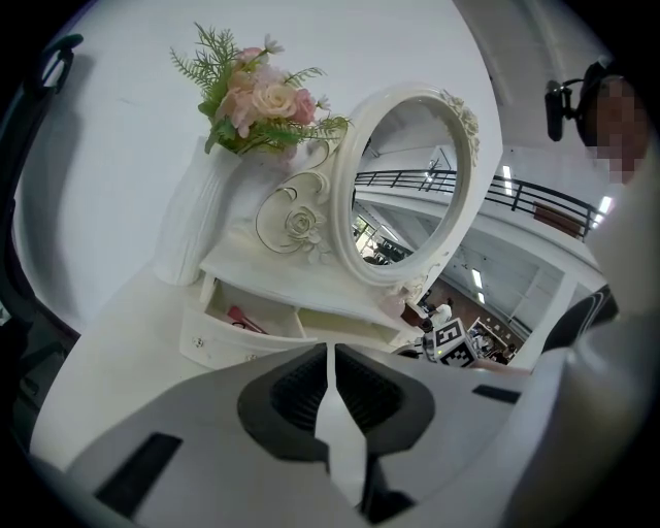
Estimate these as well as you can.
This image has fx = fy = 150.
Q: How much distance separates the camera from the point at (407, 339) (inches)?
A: 20.6
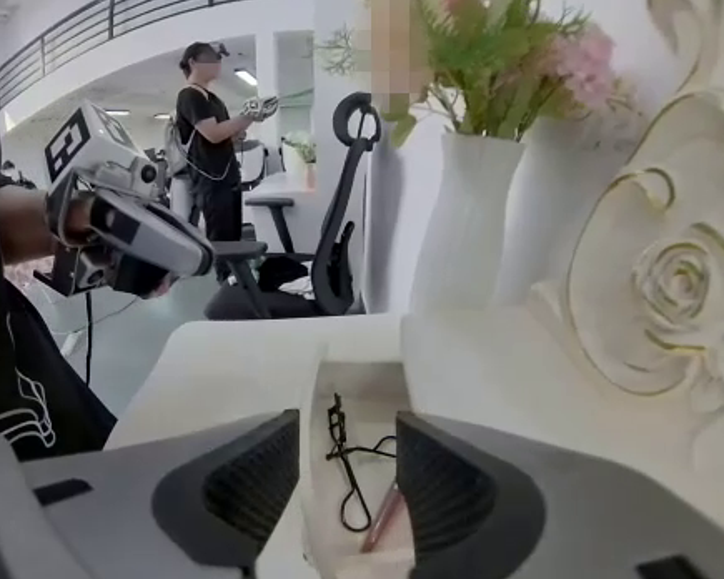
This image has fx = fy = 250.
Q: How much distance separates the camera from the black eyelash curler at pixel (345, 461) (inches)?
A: 7.0
